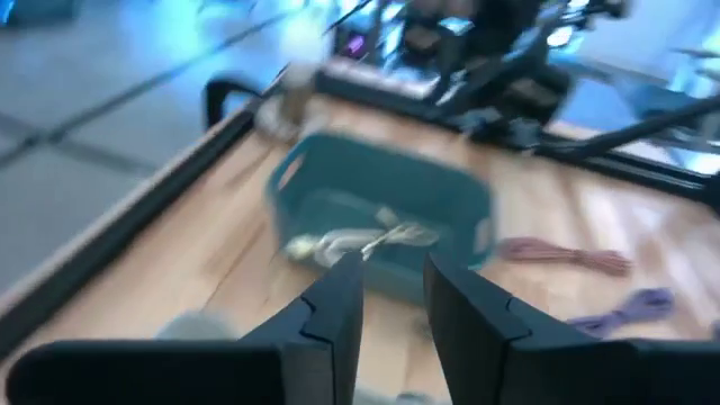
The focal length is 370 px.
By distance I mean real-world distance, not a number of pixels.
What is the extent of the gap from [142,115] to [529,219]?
2.229 meters

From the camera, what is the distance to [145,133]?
1.935m

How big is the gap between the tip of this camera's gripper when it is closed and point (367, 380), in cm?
21.1

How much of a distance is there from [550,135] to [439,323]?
2.148ft

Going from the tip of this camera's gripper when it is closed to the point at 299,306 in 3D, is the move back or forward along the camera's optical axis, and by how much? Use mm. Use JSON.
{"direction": "back", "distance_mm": 39}

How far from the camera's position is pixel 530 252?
1.403 ft

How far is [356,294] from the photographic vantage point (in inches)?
3.22

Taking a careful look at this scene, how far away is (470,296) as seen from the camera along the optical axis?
74 mm

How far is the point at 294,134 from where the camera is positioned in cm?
51.2

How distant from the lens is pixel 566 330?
2.42 inches

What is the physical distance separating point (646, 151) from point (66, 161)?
214.2 centimetres

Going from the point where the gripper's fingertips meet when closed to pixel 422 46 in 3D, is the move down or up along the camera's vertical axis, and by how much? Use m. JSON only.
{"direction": "up", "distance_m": 0.178}

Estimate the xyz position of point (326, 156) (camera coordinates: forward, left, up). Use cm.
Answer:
(41.5, 4.0, 5.6)

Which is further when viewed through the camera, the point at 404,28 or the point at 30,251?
the point at 30,251

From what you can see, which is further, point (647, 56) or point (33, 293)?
point (647, 56)

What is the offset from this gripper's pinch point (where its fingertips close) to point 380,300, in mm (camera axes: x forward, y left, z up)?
(235, -7, -70)

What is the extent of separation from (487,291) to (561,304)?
36.3 cm

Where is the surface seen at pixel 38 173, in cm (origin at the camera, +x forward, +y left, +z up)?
(158.1, 142.0, 14.2)

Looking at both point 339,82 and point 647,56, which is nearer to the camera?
point 339,82

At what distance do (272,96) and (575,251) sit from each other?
1.537ft

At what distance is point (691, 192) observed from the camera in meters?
0.601

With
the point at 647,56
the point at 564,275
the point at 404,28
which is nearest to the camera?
the point at 404,28

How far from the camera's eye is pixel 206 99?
553 millimetres

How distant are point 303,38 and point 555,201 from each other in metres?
0.413

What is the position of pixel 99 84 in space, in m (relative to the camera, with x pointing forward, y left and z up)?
(2.235, 1.629, 0.752)

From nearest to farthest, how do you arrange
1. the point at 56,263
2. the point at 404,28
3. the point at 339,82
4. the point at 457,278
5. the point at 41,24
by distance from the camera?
the point at 457,278, the point at 56,263, the point at 404,28, the point at 339,82, the point at 41,24

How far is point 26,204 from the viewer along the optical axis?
1.441 m
